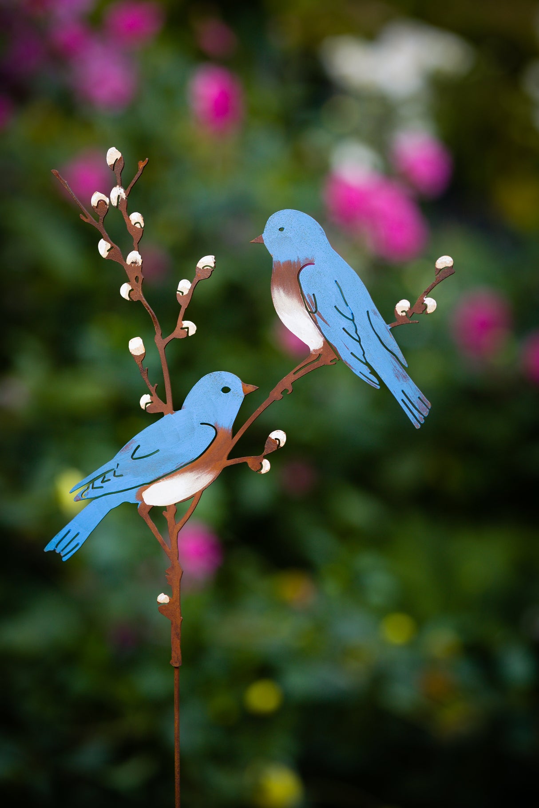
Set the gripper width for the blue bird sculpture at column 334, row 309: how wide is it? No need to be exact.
54 millimeters

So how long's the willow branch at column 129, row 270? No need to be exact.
160 millimeters

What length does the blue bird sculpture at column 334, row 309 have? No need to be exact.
163 millimeters

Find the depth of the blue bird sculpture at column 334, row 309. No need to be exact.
627 millimeters

